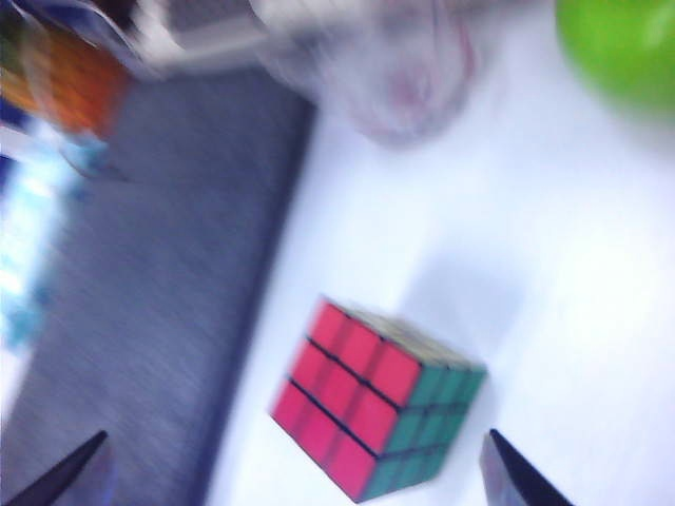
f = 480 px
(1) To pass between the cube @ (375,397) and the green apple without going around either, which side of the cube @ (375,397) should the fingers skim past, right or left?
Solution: right
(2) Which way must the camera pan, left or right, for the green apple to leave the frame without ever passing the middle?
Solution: left
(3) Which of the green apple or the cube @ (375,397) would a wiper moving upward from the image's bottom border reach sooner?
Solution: the cube
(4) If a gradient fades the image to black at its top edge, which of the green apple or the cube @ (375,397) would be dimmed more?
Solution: the green apple
